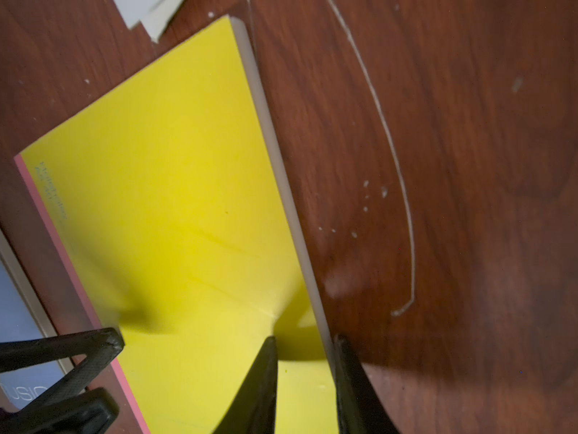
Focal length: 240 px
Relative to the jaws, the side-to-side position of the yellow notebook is 0.062 metres left.
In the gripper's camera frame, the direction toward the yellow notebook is up.
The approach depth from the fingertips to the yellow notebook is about 0.029 metres.
